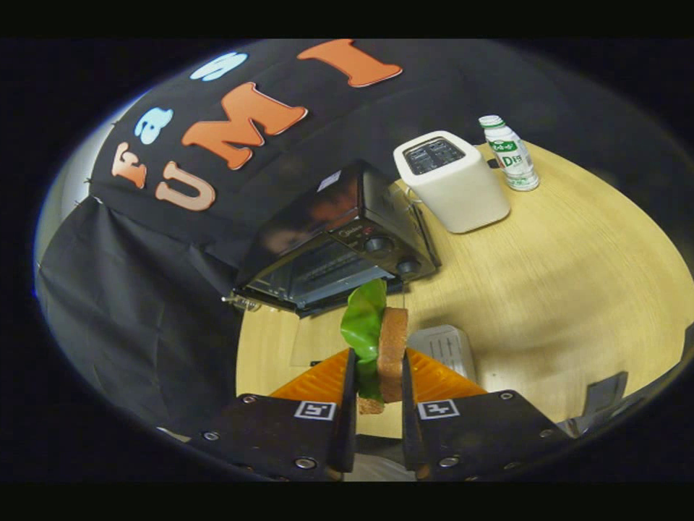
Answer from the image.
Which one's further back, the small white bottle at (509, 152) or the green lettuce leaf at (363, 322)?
small white bottle
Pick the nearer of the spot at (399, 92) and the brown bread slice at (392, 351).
brown bread slice at (392, 351)
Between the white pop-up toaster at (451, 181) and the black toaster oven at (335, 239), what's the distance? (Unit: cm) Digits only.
18.2
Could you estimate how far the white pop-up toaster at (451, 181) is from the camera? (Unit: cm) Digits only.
28.7
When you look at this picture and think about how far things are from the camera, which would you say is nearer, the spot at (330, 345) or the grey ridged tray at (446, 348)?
grey ridged tray at (446, 348)
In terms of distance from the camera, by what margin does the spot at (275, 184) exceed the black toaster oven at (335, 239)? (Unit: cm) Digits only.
40.7
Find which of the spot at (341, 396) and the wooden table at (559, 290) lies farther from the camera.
wooden table at (559, 290)
